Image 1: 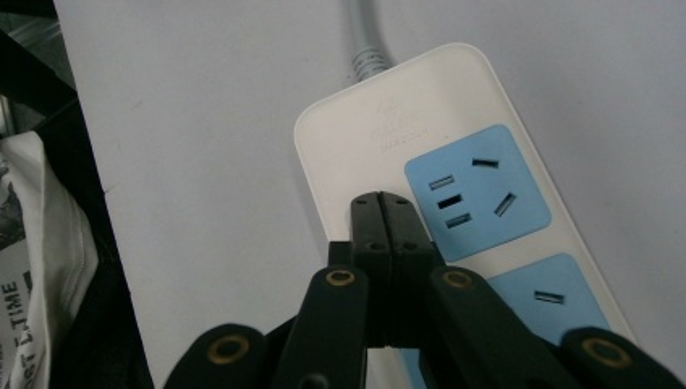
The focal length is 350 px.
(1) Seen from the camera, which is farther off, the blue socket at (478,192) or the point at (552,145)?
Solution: the point at (552,145)
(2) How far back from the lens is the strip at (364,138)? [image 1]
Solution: 11.8 centimeters
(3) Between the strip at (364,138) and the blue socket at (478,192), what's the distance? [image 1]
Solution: 4.0 centimeters
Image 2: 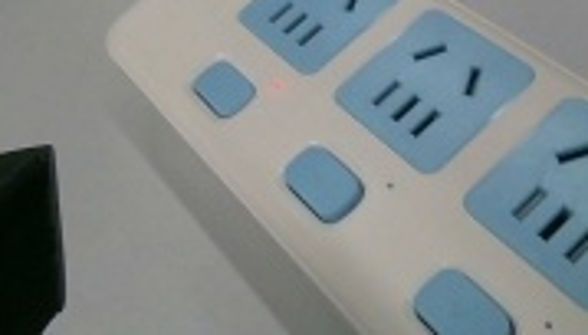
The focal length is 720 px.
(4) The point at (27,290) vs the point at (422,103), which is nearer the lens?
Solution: the point at (27,290)
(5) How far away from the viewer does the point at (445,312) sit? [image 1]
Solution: 6.1 centimeters
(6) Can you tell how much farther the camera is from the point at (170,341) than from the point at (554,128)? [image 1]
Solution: 2.0 centimeters
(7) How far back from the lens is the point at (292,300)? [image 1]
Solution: 14.4 centimeters
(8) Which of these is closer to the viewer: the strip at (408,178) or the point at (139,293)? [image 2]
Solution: the strip at (408,178)
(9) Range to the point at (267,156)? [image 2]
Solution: 16.5 centimeters
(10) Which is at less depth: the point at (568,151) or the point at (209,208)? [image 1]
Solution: the point at (568,151)
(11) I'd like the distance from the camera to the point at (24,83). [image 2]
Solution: 25.5 centimeters
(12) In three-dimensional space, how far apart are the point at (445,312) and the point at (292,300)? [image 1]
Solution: 9.4 centimeters
